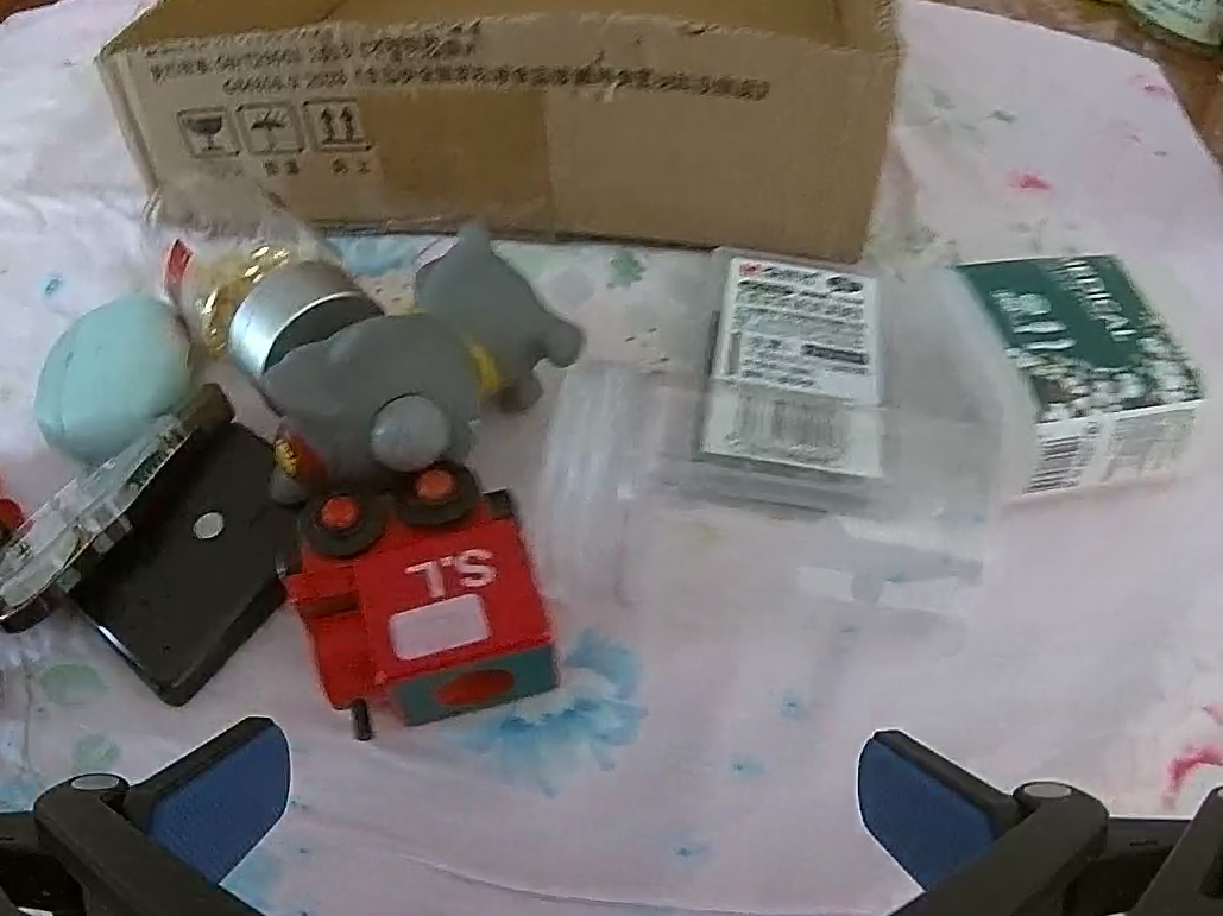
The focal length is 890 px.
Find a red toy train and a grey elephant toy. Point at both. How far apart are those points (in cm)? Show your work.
Red toy train: pixel (411, 589), depth ~ 17.3 cm
Grey elephant toy: pixel (378, 402), depth ~ 18.1 cm
Offset across the image ~ 3.9 cm
Depth offset = 18.1 - 17.3 = 0.8 cm
Total distance = sqrt(offset across the image**2 + depth offset**2) = sqrt(3.9**2 + 0.8**2) = 4.0 cm
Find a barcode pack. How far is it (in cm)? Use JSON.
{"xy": [1104, 396], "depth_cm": 18.0}
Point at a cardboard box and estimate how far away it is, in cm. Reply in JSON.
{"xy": [603, 48], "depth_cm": 21.1}
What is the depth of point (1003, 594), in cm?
19.7
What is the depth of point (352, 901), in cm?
16.3
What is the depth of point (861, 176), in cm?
22.9
